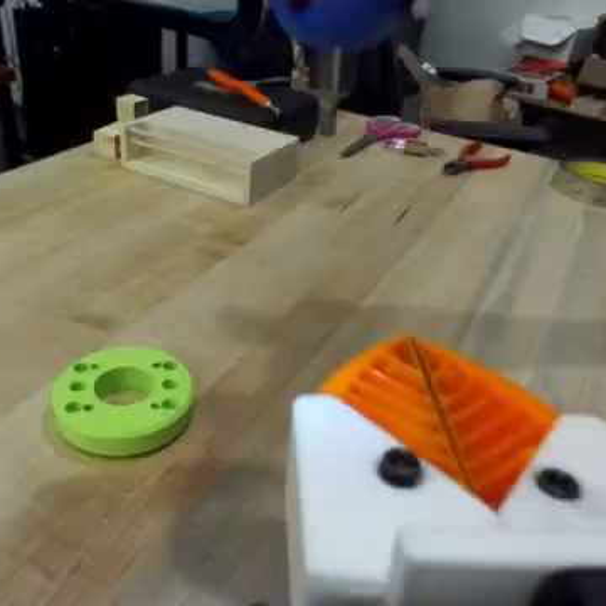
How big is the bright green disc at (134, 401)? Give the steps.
Physical span: about 8.5 cm
Edge pixels: (51, 401), (192, 401)
Span in the image = 192 - 51 = 141 px
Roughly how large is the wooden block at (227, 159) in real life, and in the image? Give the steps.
Physical span: about 21.4 cm
Edge pixels: (122, 132), (293, 177)
Span in the image = sqrt((293 - 122)^2 + (177 - 132)^2) = 177 px
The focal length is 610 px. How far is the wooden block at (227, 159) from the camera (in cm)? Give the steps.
Depth = focal length * physical span / span in the image = 610 * 21.4 / 177 = 73.8 cm
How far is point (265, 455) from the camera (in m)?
0.376
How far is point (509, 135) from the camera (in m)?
1.134
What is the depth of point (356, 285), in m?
0.554
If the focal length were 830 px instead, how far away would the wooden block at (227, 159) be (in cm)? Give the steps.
Depth = focal length * physical span / span in the image = 830 * 21.4 / 177 = 100.4 cm
